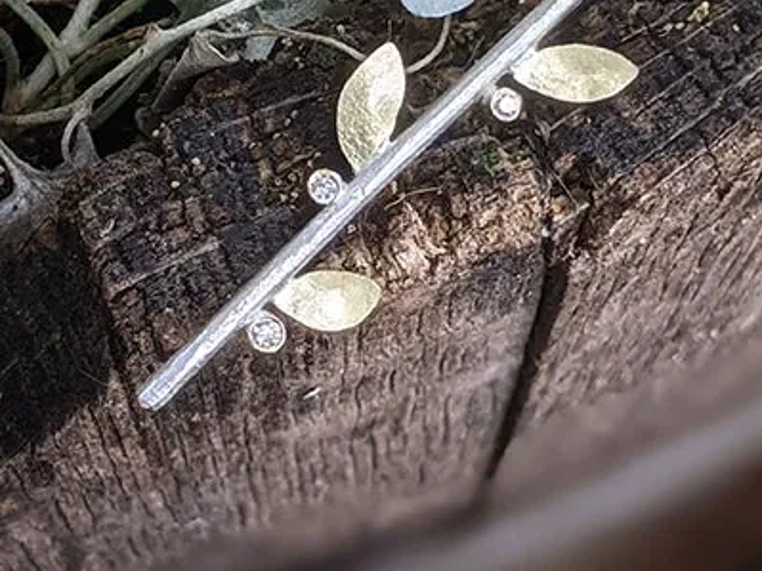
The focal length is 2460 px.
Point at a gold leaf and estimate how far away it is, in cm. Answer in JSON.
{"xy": [371, 105], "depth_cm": 19.4}
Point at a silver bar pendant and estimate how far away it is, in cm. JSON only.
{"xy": [426, 130], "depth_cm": 19.3}
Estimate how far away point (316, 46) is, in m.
0.202
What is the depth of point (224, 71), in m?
0.203
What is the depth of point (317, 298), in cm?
19.3
